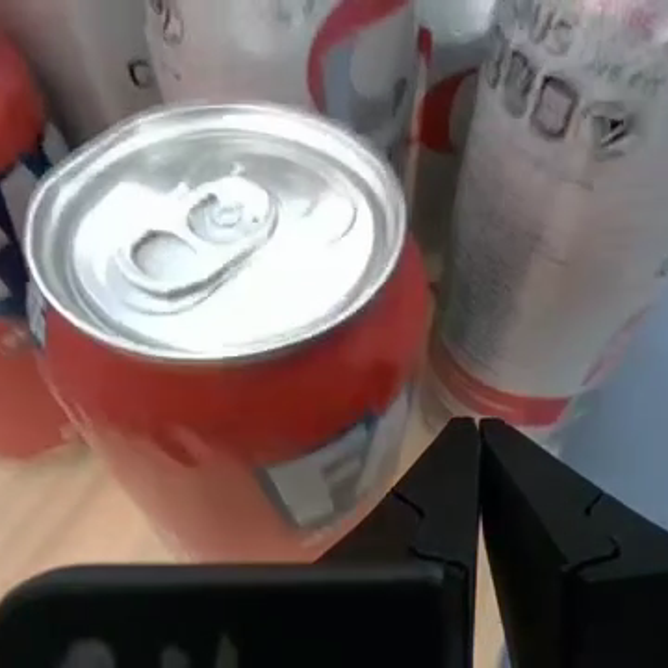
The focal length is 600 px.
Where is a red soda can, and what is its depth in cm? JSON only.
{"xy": [223, 258], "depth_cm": 8.9}
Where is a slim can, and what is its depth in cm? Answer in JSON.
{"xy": [310, 54], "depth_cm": 12.1}
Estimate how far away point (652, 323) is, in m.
0.325
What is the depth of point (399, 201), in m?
0.098
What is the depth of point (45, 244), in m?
0.088
